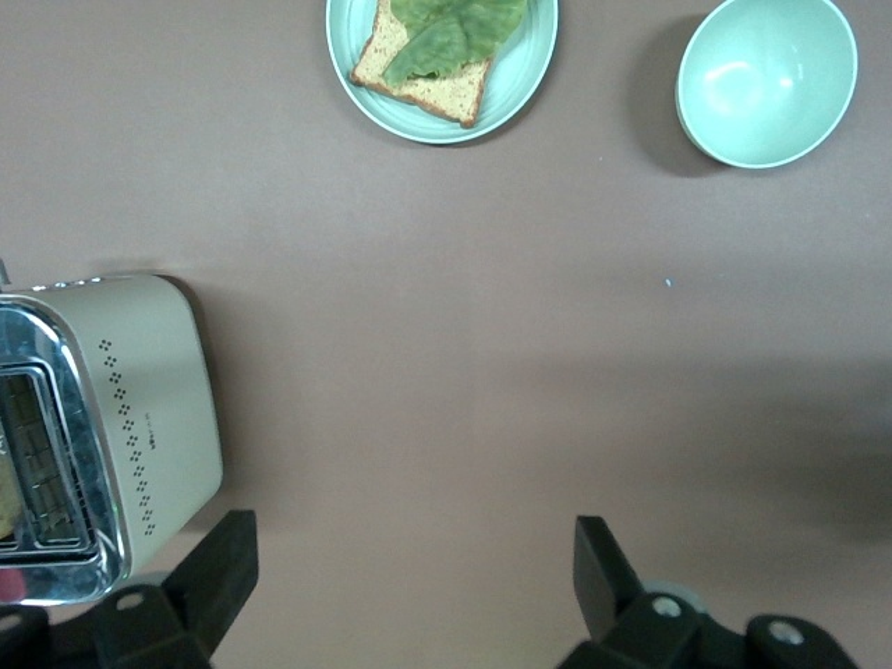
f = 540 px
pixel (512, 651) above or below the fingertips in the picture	below
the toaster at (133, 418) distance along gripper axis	10.5 in
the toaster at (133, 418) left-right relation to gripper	left
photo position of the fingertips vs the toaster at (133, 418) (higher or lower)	lower
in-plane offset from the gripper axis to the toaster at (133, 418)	left: 9.7 in; down: 1.0 in
